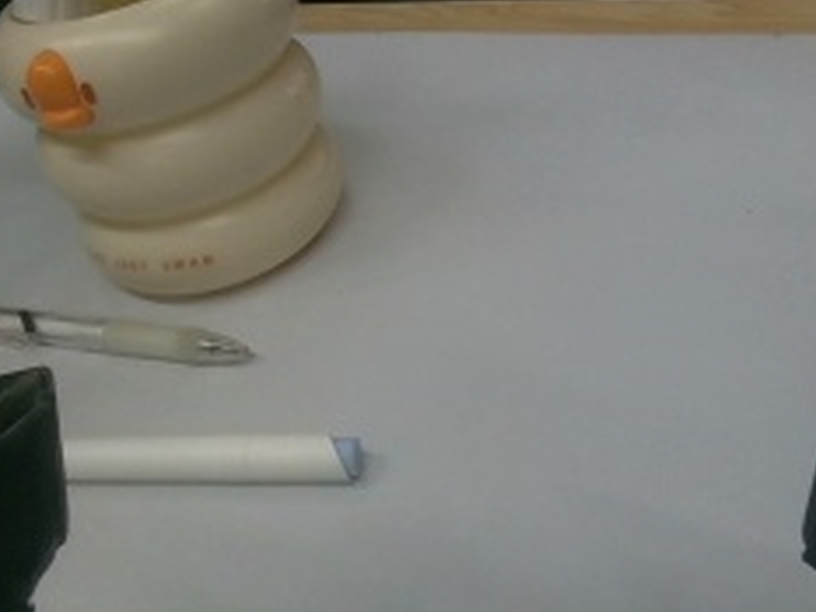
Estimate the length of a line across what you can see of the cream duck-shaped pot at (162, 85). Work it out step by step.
Actual size ≈ 9.5 cm
Opposite edges: (53, 187), (303, 47)
Apparent size = sqrt((303 - 53)^2 + (187 - 47)^2) = 287 px
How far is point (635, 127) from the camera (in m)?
0.296
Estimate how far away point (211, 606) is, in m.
0.184
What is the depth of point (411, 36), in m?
0.406
